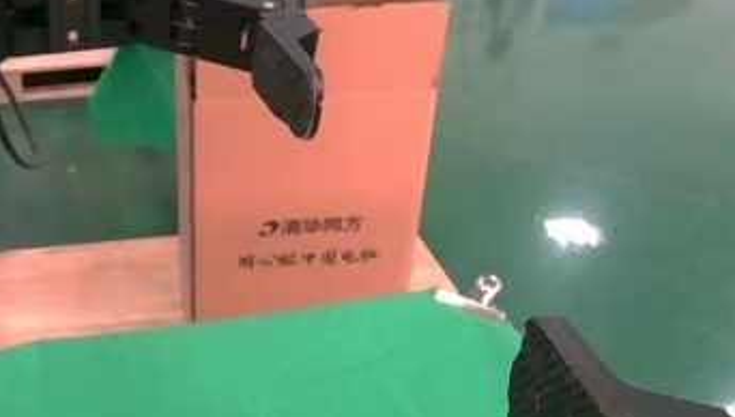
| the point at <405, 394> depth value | 0.86 metres |
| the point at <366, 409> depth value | 0.84 metres |
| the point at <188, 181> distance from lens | 1.60 metres |
